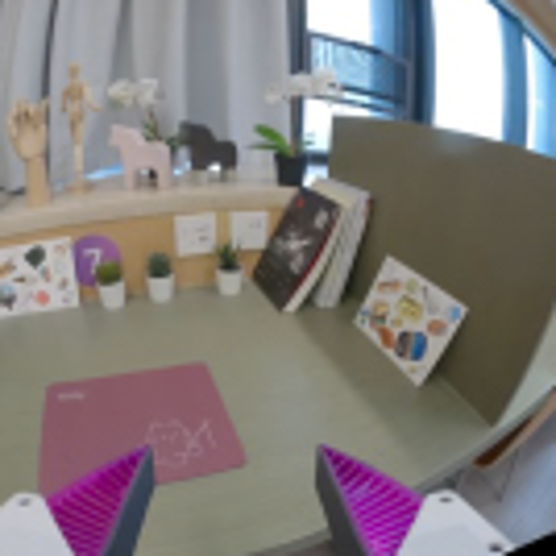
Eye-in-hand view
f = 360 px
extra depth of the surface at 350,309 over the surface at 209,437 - 343 millimeters
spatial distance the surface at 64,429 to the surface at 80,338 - 230 millimeters
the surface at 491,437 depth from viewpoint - 453 millimeters
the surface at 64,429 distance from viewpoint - 399 millimeters
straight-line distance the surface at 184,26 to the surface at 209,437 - 1063 millimeters
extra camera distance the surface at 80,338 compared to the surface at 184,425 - 152 millimeters
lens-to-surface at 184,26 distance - 858 millimeters
